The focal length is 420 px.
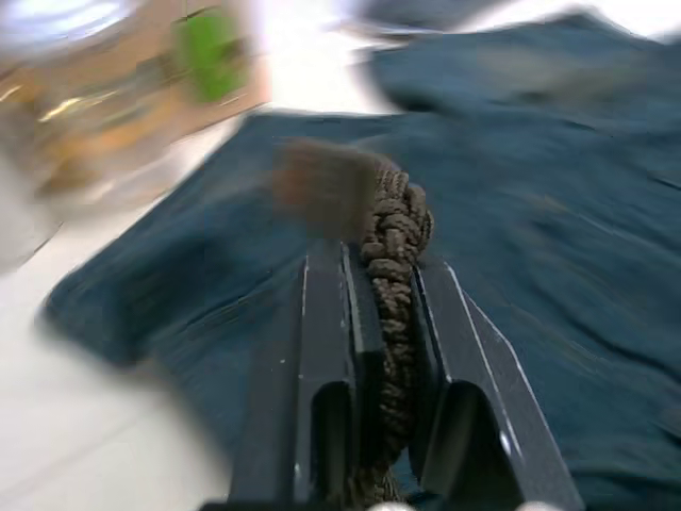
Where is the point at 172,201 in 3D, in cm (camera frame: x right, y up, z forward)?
(-12.3, 4.0, 31.6)

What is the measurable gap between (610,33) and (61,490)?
60.5cm

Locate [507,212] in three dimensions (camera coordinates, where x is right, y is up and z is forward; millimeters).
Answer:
(109, 27, 268)

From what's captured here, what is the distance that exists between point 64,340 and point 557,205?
0.320m

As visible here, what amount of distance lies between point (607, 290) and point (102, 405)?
27.6 centimetres

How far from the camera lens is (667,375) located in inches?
7.18

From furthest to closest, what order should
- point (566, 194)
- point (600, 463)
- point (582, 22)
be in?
point (582, 22) → point (566, 194) → point (600, 463)

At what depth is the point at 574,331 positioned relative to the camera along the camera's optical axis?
20.8cm

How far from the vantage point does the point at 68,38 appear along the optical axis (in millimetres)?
262

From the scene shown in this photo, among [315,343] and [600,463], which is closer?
[315,343]

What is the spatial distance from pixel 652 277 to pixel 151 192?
350 millimetres

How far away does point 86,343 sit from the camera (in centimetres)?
24.4

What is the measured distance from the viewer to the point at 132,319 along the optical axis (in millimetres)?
239

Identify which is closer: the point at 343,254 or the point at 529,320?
the point at 343,254

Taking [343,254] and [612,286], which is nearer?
[343,254]

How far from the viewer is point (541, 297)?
0.224 metres

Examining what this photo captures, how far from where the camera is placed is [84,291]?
0.268 metres

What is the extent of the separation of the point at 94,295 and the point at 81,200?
0.468 feet

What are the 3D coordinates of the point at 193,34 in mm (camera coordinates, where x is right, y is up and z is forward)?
(-125, 193, 365)

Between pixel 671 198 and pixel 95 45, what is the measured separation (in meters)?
0.378

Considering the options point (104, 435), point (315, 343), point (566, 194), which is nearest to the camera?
point (315, 343)

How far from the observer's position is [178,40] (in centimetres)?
36.3

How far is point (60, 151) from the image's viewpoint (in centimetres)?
33.2
